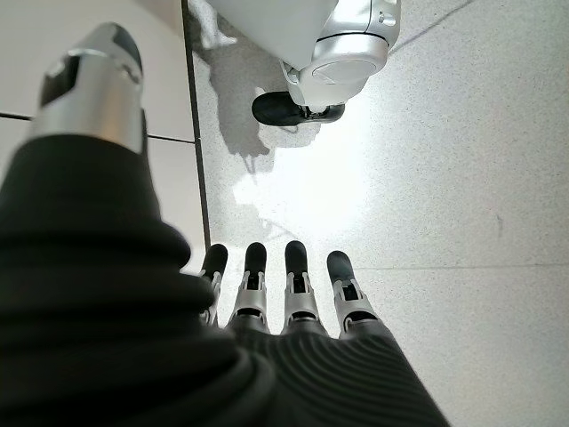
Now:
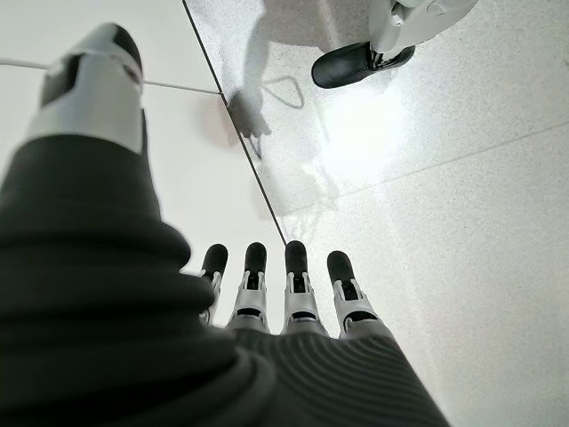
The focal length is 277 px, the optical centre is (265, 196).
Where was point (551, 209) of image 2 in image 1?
[461, 339]
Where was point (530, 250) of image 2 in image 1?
[436, 372]
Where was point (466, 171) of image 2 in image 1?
[397, 282]
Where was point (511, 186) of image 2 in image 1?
[432, 308]
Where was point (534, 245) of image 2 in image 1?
[440, 369]
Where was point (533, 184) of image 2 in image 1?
[450, 312]
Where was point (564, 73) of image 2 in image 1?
[495, 225]
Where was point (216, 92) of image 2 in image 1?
[191, 141]
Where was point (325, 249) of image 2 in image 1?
hidden
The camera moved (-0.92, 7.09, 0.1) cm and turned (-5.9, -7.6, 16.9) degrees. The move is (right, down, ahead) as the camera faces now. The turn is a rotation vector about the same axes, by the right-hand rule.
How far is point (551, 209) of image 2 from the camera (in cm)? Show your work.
Match in image 1: (461, 339)
Lens distortion: too large to triangulate
Depth ≈ 55.8 cm
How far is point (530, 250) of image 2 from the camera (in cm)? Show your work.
Match in image 1: (436, 372)
Lens distortion: too large to triangulate
Depth ≈ 58.3 cm
